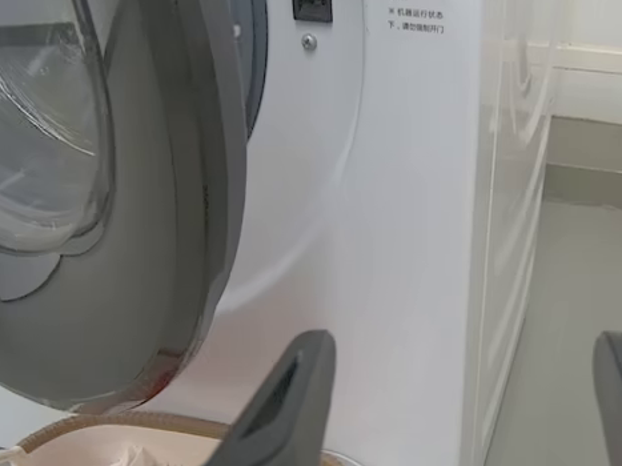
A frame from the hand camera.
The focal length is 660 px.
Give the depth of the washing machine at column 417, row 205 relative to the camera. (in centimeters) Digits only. 39.0
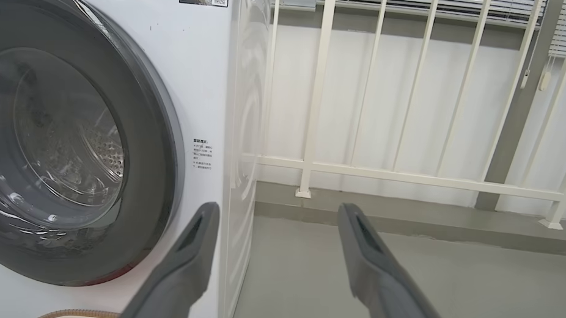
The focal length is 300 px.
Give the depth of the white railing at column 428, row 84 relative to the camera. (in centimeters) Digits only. 140.3
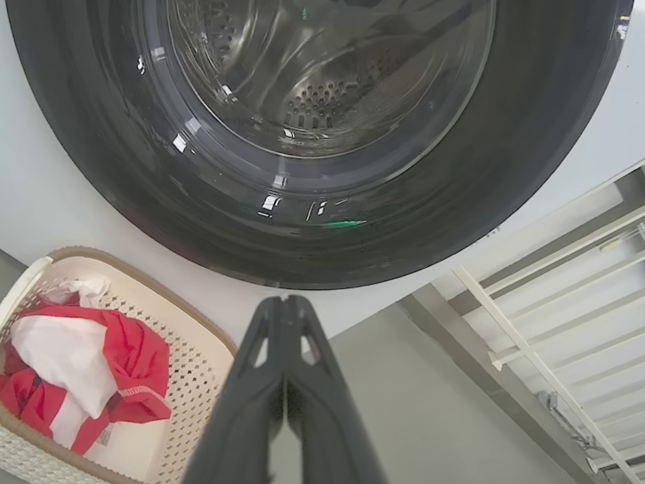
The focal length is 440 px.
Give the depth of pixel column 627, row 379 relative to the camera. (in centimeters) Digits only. 180.0
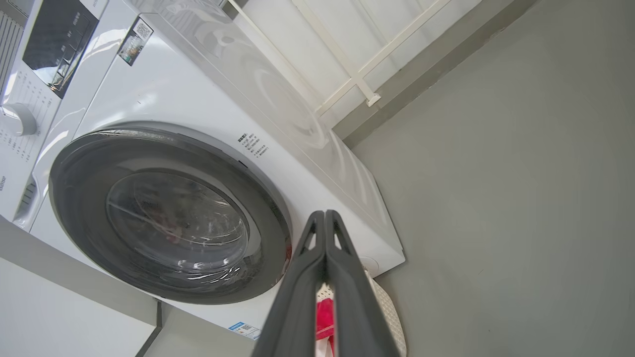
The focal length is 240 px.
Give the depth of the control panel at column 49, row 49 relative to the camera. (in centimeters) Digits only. 35.0
